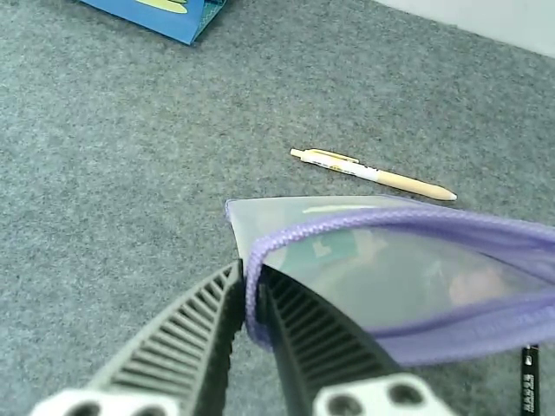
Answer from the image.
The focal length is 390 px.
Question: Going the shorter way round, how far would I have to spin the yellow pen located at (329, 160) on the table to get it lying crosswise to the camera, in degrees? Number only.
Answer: 16

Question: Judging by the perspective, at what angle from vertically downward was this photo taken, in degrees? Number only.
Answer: 25

